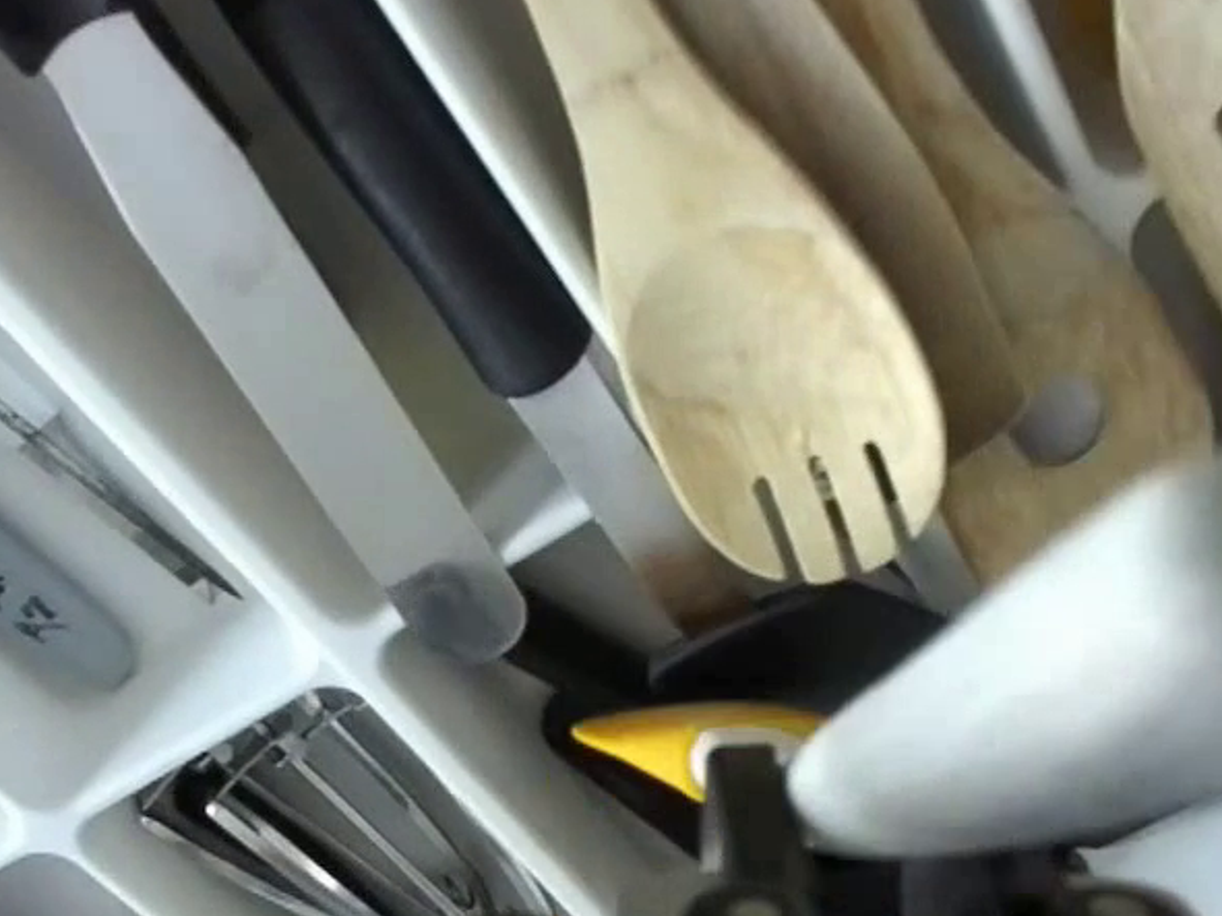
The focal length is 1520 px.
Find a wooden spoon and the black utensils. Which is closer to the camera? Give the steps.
Wooden spoon: at (768, 327), depth ≈ 29.9 cm
Black utensils: at (809, 644), depth ≈ 36.6 cm
Depths: 29.9 < 36.6
Answer: wooden spoon
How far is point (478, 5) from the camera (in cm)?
28.7
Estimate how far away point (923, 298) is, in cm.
29.8
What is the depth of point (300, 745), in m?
0.410
